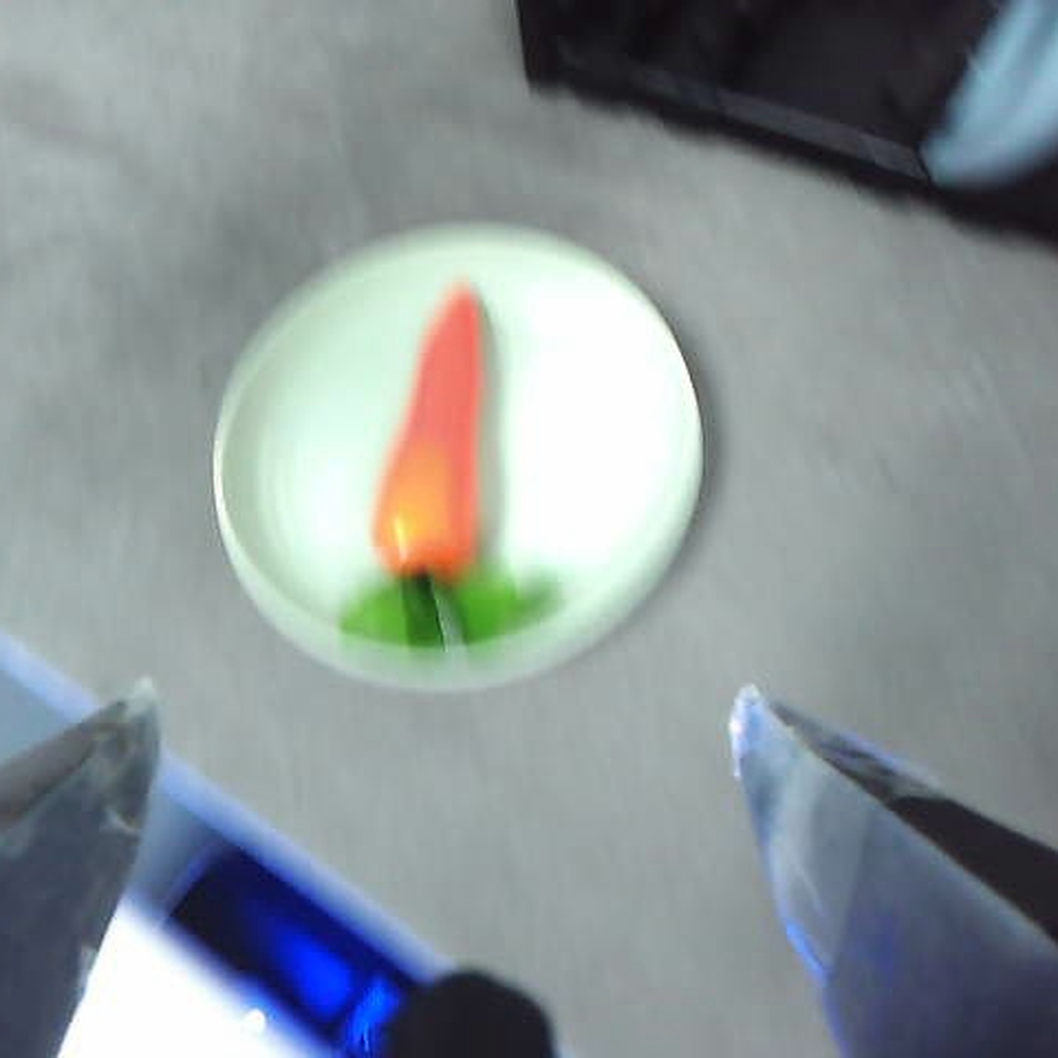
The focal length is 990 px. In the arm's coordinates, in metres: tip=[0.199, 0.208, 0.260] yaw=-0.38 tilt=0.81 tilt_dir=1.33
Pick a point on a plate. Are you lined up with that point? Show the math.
Plate: at (611, 441)
Where the gripper would land if lowered vertically: (542, 882)
Gap right in the image ≈ 0.034 m
Gap up in the image ≈ 0.170 m
Image right, in the arm's axes = (cos(yaw), sin(yaw)) = (cos(-0.38), sin(-0.38)) = (0.929, -0.371)
Image up, in the arm's axes = (-sin(yaw), cos(yaw)) = (0.371, 0.929)
Move = gap right × image right + gap up × image up = 0.034 × (0.929, -0.371) + 0.170 × (0.371, 0.929) = (0.095, 0.145) m
Goal = tip + move = (0.199, 0.208) + (0.095, 0.145) = (0.294, 0.353) m
Distance to move = √(0.095² + 0.145²) = 0.173 m
Lined up (within 0.02 m)? 0.173 ≥ 0.02, so no
